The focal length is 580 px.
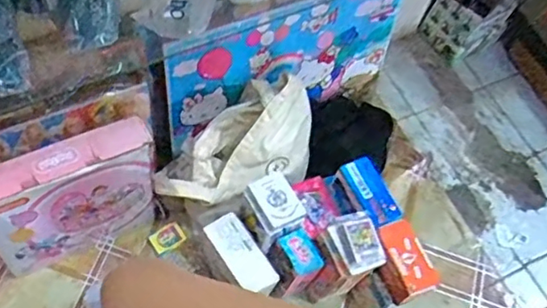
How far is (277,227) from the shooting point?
958mm

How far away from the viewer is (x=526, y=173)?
131.9 centimetres

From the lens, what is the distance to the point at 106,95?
2.902ft

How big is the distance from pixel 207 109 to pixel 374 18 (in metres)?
0.354

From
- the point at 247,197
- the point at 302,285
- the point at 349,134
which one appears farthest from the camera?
the point at 349,134

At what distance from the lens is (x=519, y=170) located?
132.3cm

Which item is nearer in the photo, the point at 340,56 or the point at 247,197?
the point at 247,197

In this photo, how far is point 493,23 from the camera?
4.330 feet

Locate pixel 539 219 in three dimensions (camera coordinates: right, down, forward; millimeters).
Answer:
(542, 138, 1274)

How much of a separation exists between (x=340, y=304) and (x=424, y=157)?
39.7 centimetres

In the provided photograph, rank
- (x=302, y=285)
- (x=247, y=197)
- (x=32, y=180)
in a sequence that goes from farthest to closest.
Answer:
(x=302, y=285) > (x=247, y=197) > (x=32, y=180)

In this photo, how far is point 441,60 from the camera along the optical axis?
4.626ft

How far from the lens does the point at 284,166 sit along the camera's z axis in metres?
1.055

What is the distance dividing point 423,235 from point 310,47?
0.450 m

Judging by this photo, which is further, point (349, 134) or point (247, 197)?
point (349, 134)

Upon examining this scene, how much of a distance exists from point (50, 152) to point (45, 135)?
33mm

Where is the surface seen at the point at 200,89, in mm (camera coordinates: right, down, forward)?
(-129, -114, 1022)

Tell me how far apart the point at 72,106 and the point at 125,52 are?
114mm

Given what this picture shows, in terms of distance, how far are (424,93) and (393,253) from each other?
508 mm

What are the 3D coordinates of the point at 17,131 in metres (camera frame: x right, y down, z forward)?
(-0.382, -0.035, 0.828)

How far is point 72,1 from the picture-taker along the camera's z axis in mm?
542

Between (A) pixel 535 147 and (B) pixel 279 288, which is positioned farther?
(A) pixel 535 147

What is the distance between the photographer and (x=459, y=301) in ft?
3.797
